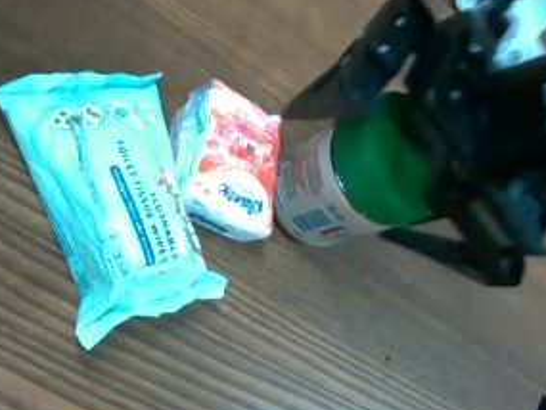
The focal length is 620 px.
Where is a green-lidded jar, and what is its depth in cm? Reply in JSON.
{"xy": [355, 177], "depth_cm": 30.2}
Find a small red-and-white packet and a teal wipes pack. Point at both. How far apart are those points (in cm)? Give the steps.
Small red-and-white packet: pixel (230, 177), depth ≈ 31.3 cm
Teal wipes pack: pixel (110, 205), depth ≈ 27.2 cm
Offset across the image ≈ 5.5 cm
Depth offset = 31.3 - 27.2 = 4.1 cm
Total distance = sqrt(offset across the image^2 + depth offset^2) = sqrt(5.5^2 + 4.1^2) = 6.9 cm
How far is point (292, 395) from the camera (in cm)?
34.0
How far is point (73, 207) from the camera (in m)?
0.273
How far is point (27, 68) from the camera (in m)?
0.307
